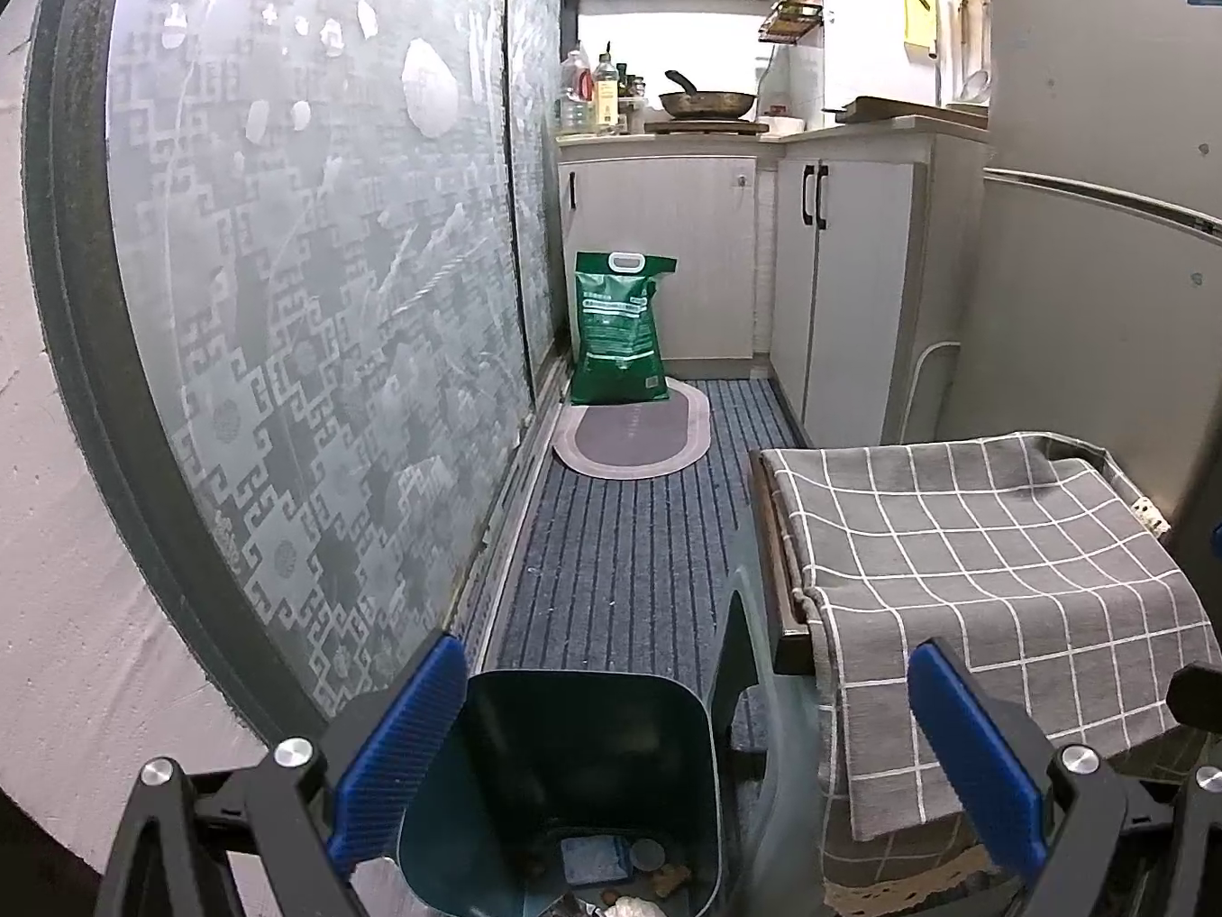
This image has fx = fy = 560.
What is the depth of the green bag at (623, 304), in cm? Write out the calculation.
Actual size: about 41.4 cm
Endpoints: (620, 402), (626, 252)
Size in the image = sqrt((626 - 620)^2 + (402 - 252)^2) = 150 px
Distance = focal length * actual size / size in the image = 560 * 41.4 / 150 = 154.6 cm
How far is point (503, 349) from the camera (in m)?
0.95
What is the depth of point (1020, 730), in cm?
7.4
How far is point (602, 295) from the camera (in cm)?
141.1
